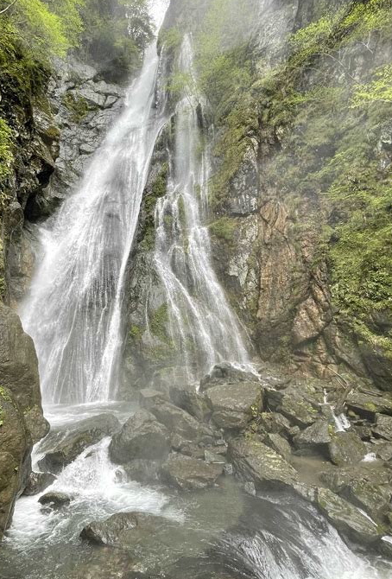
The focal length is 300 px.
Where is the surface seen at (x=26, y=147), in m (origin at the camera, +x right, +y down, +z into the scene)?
(-6.68, -5.58, 12.01)

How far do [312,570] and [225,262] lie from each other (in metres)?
11.4

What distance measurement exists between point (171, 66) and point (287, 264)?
23643 mm

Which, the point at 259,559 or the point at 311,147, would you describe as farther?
the point at 311,147

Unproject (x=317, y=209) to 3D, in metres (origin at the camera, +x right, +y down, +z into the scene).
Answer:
(5.18, -3.41, 13.10)

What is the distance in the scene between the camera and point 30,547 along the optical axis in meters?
5.36

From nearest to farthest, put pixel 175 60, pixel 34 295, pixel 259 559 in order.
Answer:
pixel 259 559
pixel 34 295
pixel 175 60

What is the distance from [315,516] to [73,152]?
82.5ft

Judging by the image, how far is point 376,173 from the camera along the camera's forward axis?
11.6 metres

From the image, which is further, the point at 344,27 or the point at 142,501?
the point at 344,27

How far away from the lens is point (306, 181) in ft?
45.1

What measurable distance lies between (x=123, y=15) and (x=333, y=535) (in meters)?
46.3

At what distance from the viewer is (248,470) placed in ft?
23.5

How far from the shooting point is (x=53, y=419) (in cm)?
1021

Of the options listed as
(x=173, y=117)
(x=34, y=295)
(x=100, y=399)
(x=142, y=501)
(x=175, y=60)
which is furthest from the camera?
(x=175, y=60)

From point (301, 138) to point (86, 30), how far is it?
1122 inches

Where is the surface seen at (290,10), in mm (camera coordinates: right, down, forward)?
(5836, -17198, 19068)

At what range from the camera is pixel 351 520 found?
5693 millimetres

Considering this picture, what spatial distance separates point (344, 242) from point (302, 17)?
14.5m

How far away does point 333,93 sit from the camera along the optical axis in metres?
14.1

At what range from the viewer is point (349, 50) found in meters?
13.9

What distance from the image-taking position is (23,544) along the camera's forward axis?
17.8 ft

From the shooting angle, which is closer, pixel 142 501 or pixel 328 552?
pixel 328 552
